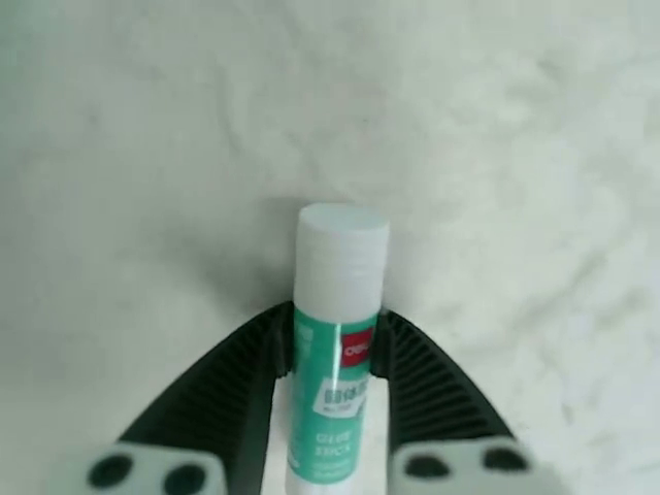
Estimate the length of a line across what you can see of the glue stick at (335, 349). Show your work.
True size: about 1.9 cm
Opposite edges: (294, 348), (369, 351)
Size in the image = sqrt((369 - 294)^2 + (351 - 348)^2) = 75 px
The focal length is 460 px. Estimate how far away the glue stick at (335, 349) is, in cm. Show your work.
Distance = focal length * true size / size in the image = 460 * 1.9 / 75 = 11.7 cm
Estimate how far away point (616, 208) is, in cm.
12.7
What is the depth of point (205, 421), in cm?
8.7
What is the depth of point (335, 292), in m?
0.110
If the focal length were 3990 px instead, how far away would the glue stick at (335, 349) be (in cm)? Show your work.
Distance = focal length * true size / size in the image = 3990 * 1.9 / 75 = 101.1 cm
